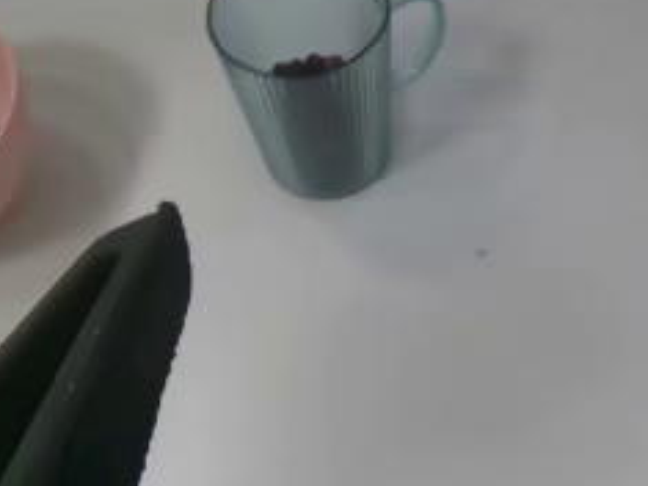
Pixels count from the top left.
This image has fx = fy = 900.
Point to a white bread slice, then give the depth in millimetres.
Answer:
This photo doesn't show any white bread slice.
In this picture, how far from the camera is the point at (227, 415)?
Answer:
That's 427 mm.
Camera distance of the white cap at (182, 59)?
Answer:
This photo doesn't show any white cap.
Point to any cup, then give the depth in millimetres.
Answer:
(307, 109), 410 mm
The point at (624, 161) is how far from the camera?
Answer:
Depth: 474 mm.
